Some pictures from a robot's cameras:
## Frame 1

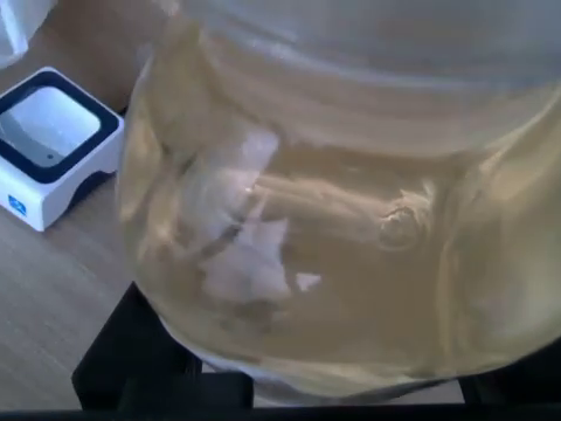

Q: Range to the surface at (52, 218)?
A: From the viewpoint of this photo, the surface at (52, 218) is 33.1 cm away.
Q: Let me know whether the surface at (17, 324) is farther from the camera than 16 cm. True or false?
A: True
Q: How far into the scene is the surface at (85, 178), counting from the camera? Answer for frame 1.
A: The z-distance from the camera to the surface at (85, 178) is 34.3 cm.
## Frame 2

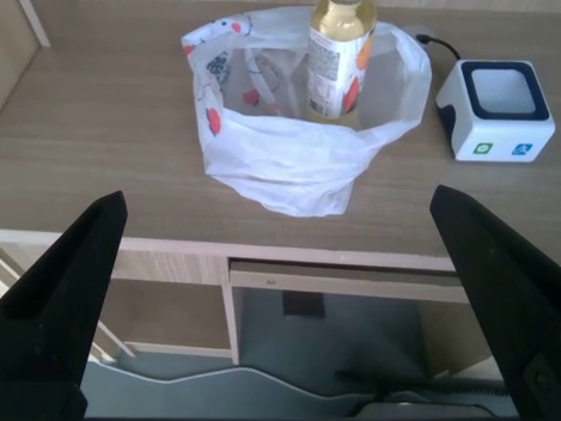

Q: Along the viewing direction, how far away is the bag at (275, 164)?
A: Judging by eye, the bag at (275, 164) is 38.8 cm from the camera.
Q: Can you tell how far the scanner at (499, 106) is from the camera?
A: The camera is separated from the scanner at (499, 106) by 46.7 cm.
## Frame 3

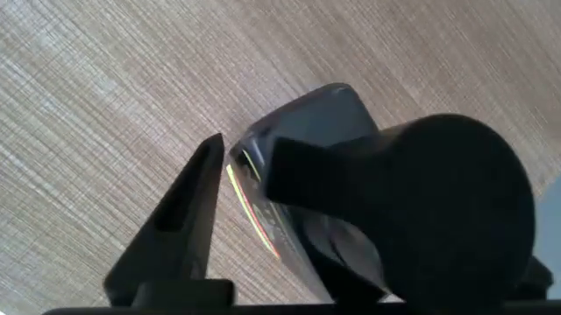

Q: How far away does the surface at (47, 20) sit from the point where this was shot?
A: The depth of the surface at (47, 20) is 14.4 cm.
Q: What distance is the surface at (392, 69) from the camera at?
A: The surface at (392, 69) lies at roughly 18.5 cm from the camera.
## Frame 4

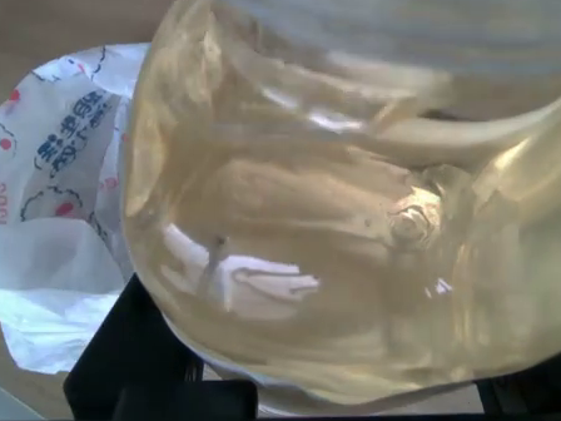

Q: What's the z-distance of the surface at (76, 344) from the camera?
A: Measured from the camera, the surface at (76, 344) is 32.0 cm away.
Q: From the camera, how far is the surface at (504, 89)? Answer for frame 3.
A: In camera coordinates, the surface at (504, 89) has a depth of 20.1 cm.
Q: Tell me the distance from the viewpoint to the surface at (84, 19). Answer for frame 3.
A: The distance from the camera to the surface at (84, 19) is 14.8 cm.
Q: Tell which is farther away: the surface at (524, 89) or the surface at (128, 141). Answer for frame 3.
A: Of the surface at (524, 89) and the surface at (128, 141), the camera is farther from the surface at (524, 89).
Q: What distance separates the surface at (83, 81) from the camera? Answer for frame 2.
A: Looking through the camera, the surface at (83, 81) is about 53.0 cm away.
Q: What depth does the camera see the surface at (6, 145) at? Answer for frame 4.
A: The surface at (6, 145) has a depth from the camera of 36.9 cm.
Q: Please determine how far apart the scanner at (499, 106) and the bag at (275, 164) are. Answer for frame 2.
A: The 3D distance between the scanner at (499, 106) and the bag at (275, 164) comes to 26.9 cm.
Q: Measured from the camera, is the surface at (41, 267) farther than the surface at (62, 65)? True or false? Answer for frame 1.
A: False
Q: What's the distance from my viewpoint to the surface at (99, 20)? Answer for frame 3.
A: The camera sees the surface at (99, 20) at a depth of 15.0 cm.
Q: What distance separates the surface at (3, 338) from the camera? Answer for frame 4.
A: The z-distance from the camera to the surface at (3, 338) is 35.4 cm.
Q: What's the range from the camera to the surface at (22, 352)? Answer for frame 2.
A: The camera depth at the surface at (22, 352) is 7.0 cm.
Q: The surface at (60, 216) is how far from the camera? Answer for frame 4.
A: From the lens, the surface at (60, 216) is about 39.5 cm away.
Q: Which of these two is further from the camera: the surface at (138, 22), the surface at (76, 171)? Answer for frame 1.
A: Measured from the camera, the farther of the surface at (138, 22) and the surface at (76, 171) is the surface at (138, 22).
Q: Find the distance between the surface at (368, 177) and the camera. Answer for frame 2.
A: The picture puts the surface at (368, 177) at a depth of 46.9 cm.
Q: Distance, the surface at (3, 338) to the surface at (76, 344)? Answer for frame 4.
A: distance from the surface at (3, 338) to the surface at (76, 344) is roughly 8.6 cm
